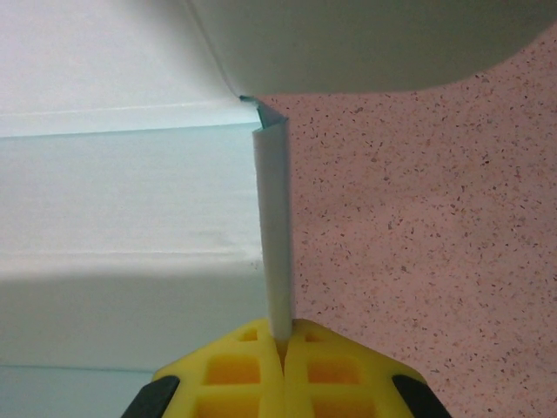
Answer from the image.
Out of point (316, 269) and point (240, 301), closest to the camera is point (240, 301).
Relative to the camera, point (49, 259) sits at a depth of 13.2 cm.
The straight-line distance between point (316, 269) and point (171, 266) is 13.9 cm.
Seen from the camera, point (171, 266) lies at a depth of 12.7 cm.
